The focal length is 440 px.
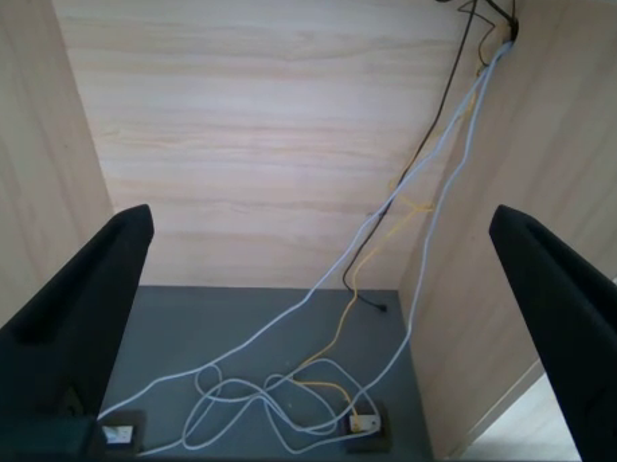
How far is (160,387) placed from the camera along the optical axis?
0.999 meters

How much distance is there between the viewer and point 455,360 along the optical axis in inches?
35.30

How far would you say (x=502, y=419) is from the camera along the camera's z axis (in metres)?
0.751

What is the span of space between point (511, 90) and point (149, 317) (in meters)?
0.904

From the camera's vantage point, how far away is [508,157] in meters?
0.736

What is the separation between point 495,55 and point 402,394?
0.731m

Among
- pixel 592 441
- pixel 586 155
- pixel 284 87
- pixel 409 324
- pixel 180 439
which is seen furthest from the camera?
pixel 409 324

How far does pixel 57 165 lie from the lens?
727 mm

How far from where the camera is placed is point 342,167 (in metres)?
0.945

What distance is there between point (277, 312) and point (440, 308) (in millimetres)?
399

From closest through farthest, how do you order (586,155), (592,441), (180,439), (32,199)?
1. (592,441)
2. (586,155)
3. (32,199)
4. (180,439)

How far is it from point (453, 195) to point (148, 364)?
0.759 meters

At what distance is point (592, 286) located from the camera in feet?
0.333

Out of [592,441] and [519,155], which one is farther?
[519,155]

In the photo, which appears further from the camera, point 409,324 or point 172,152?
point 409,324

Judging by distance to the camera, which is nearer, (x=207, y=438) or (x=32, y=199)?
(x=32, y=199)

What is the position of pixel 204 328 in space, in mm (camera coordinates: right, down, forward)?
(-251, 241, 1097)

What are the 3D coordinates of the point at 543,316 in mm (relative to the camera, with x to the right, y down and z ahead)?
(55, 20, 108)

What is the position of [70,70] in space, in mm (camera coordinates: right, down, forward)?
(-400, -269, 762)

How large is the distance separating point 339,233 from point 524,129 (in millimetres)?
483

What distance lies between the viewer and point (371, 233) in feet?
3.521

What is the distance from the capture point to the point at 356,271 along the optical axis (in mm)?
1179

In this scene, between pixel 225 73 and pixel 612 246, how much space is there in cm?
62.2
